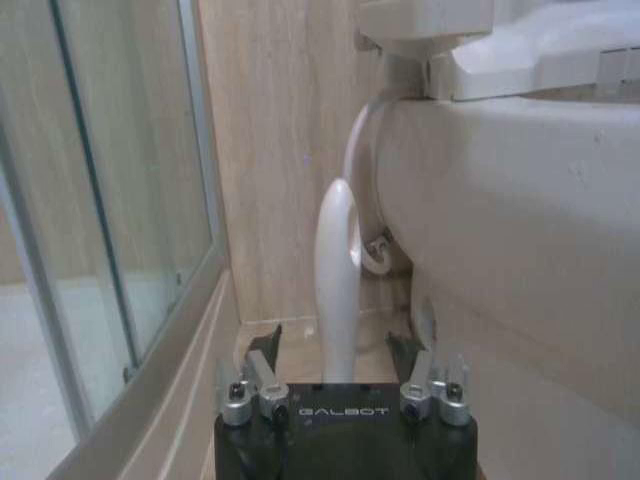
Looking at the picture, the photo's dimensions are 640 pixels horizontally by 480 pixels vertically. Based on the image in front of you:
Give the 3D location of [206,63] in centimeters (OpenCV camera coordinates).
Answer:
(-22.8, -27.3, 64.2)

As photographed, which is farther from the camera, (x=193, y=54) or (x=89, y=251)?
(x=193, y=54)

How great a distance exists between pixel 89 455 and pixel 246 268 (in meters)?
0.413

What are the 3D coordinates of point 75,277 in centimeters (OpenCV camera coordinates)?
(-25.4, 2.4, 33.4)

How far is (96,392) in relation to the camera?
34.1 centimetres

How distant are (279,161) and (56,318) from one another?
1.447 ft

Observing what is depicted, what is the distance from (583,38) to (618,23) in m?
0.033

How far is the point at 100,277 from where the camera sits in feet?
1.208

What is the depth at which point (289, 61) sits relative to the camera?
647mm

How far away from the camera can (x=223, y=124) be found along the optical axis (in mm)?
660

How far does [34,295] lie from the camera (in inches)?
11.65

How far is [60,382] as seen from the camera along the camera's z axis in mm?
312

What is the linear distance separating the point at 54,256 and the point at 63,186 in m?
0.052

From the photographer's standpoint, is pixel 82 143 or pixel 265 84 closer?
pixel 82 143

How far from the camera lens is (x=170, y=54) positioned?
54.5 centimetres

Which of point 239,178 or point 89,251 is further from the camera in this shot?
point 239,178

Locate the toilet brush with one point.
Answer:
[337,275]

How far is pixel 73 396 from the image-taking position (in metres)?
0.319
